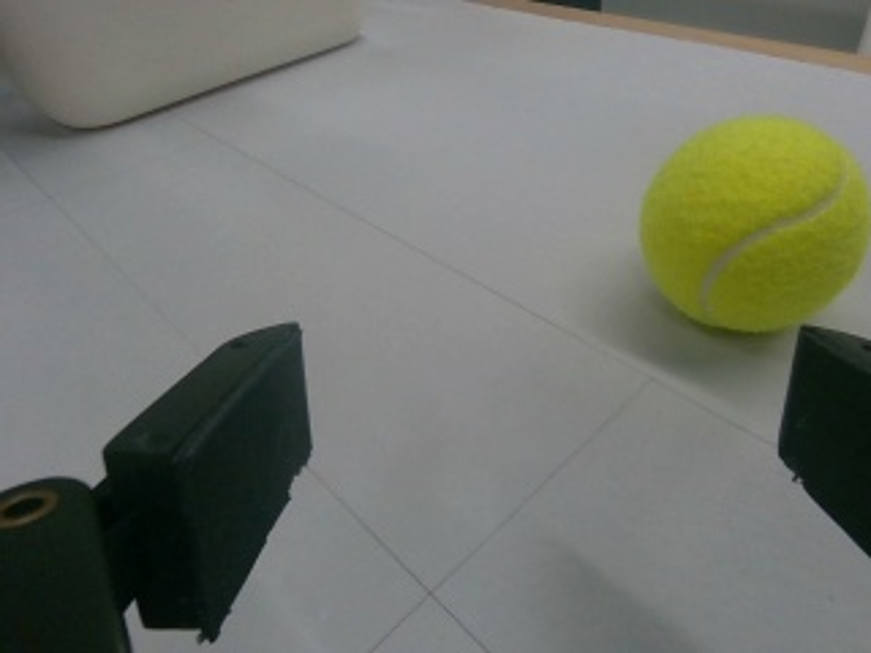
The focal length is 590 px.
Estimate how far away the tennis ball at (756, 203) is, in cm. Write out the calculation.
True size ≈ 6.2 cm
Edges: (756, 118), (756, 330)
Size in pixels = 330 − 118 = 212 px
Distance from the camera = focal length × true size / size in pixels = 590 × 6.2 / 212 = 17.3 cm
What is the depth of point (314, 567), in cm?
14.7
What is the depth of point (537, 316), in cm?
21.3
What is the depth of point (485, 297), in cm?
22.2
